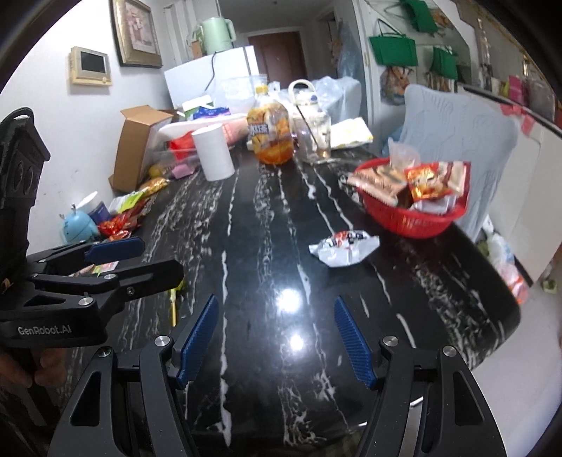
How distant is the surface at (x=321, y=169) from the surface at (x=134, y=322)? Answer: 451mm
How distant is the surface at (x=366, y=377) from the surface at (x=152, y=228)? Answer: 450mm
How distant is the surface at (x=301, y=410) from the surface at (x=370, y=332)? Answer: 123mm
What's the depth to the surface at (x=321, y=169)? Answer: 453mm
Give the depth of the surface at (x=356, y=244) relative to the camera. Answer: 231mm
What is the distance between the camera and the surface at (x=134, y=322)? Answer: 230mm
